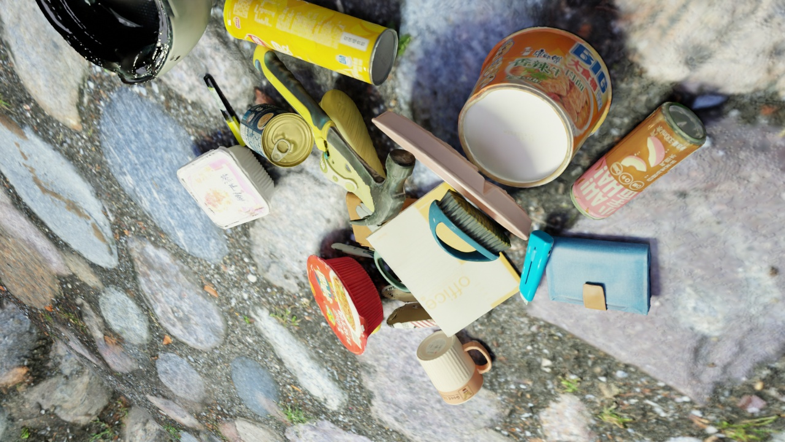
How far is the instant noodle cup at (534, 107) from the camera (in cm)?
60.4
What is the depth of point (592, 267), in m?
0.725
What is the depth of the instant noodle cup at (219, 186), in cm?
98.2
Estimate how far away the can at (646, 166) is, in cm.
61.2
